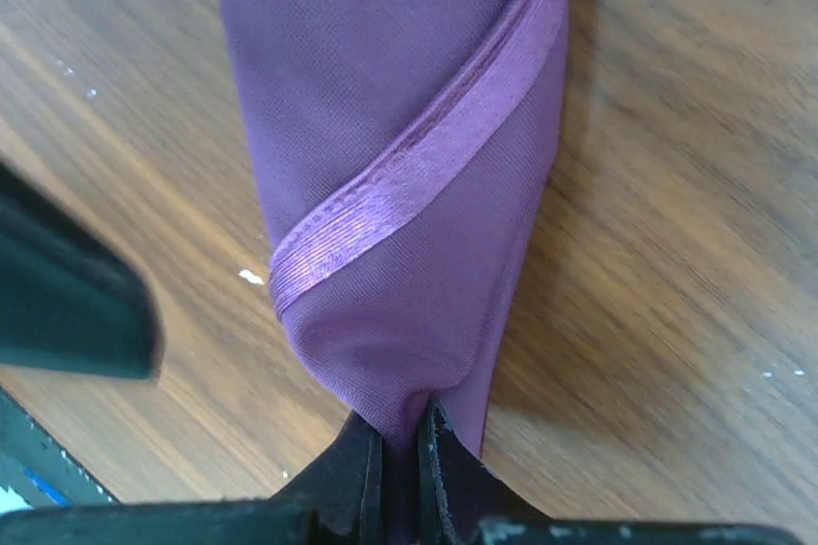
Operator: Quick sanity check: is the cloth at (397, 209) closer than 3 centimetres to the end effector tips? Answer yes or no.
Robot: no
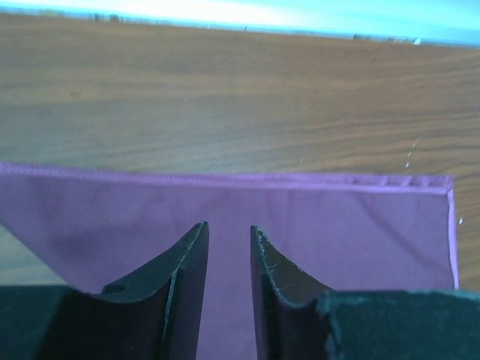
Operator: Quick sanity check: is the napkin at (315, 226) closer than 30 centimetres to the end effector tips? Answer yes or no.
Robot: yes
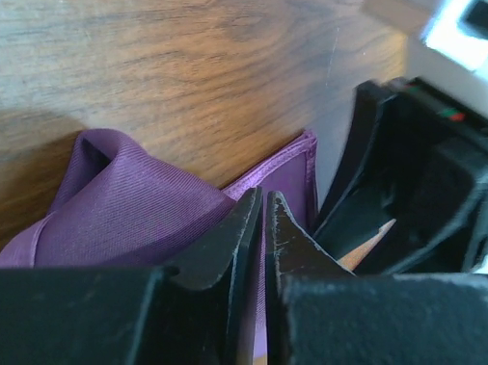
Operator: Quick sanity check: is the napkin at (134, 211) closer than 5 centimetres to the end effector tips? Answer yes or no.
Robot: no
